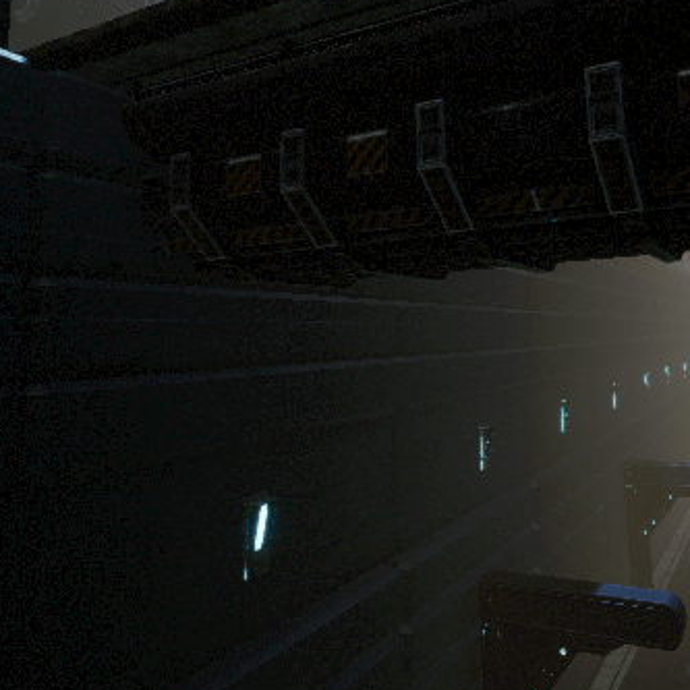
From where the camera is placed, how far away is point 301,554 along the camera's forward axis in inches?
365

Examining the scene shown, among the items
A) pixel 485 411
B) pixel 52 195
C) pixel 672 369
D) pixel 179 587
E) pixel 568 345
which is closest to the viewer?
pixel 52 195

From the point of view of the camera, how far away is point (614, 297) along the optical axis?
76.5ft

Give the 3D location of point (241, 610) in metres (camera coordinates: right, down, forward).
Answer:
(-1.06, 2.91, 8.44)

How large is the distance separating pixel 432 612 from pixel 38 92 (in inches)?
377

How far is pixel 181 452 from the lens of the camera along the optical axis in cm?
745

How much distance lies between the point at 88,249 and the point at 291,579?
4895 millimetres

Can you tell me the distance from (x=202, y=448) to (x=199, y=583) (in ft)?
4.74

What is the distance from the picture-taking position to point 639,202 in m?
4.30

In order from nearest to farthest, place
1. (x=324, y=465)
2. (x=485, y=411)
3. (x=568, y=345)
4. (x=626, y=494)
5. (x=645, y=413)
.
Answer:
(x=324, y=465), (x=485, y=411), (x=568, y=345), (x=626, y=494), (x=645, y=413)

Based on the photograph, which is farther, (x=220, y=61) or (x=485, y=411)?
(x=485, y=411)

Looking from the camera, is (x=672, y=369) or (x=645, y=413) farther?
(x=672, y=369)

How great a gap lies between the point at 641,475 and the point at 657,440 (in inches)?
283

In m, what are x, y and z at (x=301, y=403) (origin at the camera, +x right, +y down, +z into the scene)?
(-0.48, 0.67, 8.93)

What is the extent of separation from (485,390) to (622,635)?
4858 mm

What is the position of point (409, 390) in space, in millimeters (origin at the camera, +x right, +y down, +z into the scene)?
(1124, 683, 11117)

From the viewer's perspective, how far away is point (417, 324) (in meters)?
11.4

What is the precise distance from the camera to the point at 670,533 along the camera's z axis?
101 feet

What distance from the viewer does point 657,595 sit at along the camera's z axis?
11374 mm

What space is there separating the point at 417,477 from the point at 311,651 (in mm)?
3414

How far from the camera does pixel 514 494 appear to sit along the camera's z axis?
15.1 meters

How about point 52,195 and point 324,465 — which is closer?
point 52,195

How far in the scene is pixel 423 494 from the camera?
11.9 meters
